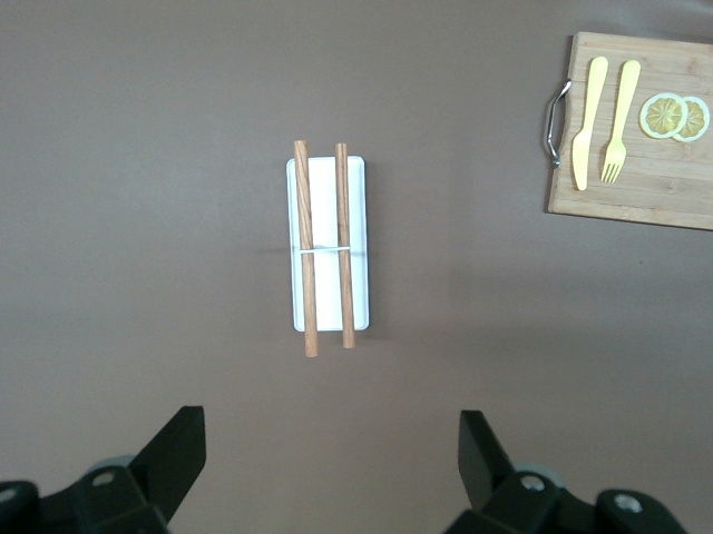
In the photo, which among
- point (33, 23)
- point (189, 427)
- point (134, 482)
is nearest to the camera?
point (134, 482)

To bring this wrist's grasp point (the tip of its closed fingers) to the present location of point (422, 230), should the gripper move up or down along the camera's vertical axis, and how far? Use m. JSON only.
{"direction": "up", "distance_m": 0.120}

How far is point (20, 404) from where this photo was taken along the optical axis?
0.627 meters

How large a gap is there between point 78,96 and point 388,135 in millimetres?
427

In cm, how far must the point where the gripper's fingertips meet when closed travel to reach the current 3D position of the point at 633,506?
10.0

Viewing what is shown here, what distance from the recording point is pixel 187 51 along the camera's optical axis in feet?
1.903

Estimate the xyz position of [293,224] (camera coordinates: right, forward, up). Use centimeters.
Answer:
(-9.2, 59.6, 6.6)

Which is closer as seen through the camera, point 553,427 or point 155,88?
point 155,88

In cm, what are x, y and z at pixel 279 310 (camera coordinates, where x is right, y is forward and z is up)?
(-11.5, 61.6, -5.6)

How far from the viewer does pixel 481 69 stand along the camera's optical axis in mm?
584

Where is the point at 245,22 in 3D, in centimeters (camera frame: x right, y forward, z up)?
(-15.4, 57.7, 33.6)

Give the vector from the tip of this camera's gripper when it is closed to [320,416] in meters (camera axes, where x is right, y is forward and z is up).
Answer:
(-0.048, 0.467, -0.150)

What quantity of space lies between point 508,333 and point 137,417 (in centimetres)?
55.5

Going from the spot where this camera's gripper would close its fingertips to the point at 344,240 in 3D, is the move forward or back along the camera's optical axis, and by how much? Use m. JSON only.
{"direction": "forward", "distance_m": 0.350}

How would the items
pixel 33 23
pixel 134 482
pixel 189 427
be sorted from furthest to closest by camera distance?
pixel 33 23, pixel 189 427, pixel 134 482

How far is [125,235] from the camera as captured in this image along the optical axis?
60.4 centimetres

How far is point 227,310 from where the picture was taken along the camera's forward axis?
0.616 m

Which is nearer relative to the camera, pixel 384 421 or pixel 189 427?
pixel 189 427

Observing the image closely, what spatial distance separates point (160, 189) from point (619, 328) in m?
0.683

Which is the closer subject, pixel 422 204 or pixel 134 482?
pixel 134 482

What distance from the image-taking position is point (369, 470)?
0.640 metres

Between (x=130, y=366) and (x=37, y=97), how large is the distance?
1.291ft

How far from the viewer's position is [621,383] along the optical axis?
2.059 feet

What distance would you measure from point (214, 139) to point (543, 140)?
45.3 cm

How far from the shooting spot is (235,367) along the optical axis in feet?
2.047

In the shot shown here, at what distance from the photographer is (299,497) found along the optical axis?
0.644 meters

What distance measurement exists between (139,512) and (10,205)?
2.253 feet
